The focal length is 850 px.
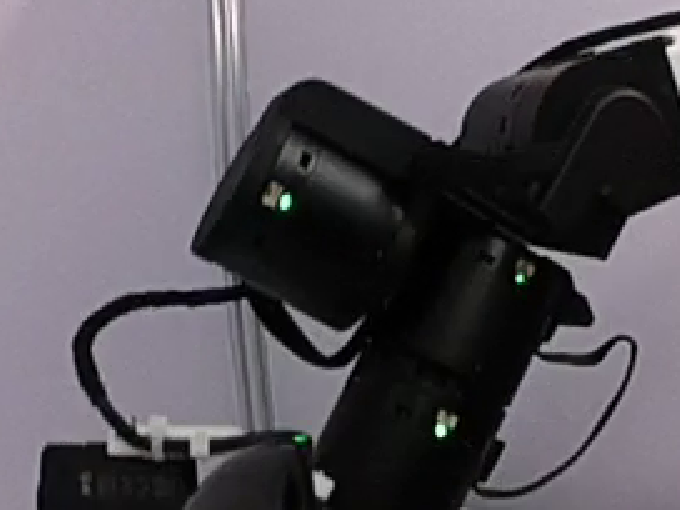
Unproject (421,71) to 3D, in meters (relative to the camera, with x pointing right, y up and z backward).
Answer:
(0.081, 0.189, -0.860)

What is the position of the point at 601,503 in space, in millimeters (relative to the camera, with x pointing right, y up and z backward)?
(262, -248, -802)

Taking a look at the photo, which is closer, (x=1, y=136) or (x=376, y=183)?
(x=376, y=183)

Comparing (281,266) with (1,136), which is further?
(1,136)

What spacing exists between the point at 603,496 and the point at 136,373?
0.494 meters

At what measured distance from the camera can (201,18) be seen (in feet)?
3.123

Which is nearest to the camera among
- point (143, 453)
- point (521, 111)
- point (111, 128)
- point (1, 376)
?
point (143, 453)

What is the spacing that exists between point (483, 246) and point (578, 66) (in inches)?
2.73

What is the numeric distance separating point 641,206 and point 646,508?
604 mm

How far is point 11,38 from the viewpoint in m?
0.730

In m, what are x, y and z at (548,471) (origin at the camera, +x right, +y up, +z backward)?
(0.211, -0.218, -0.827)

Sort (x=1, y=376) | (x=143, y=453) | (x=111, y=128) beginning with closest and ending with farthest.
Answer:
(x=143, y=453) < (x=1, y=376) < (x=111, y=128)

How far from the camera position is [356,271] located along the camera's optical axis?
0.269 meters

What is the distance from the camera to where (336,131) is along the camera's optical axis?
270 millimetres

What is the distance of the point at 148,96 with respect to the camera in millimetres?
883

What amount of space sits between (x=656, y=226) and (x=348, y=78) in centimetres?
36.0

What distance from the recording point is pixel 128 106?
33.84 inches

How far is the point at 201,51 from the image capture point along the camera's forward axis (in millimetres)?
949

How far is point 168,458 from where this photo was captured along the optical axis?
0.848ft

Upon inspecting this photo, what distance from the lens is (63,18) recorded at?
784 millimetres

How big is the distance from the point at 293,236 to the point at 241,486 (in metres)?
0.172

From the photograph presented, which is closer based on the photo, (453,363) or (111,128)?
(453,363)

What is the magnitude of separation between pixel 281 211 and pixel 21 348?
0.556 metres
